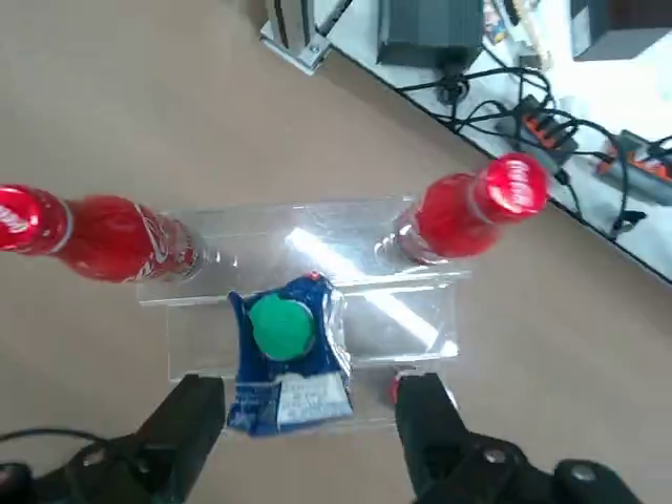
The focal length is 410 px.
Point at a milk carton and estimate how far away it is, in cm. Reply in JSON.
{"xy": [287, 356], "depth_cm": 21.4}
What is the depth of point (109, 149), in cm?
50.0
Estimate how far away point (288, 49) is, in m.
0.496
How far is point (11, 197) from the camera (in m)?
0.162
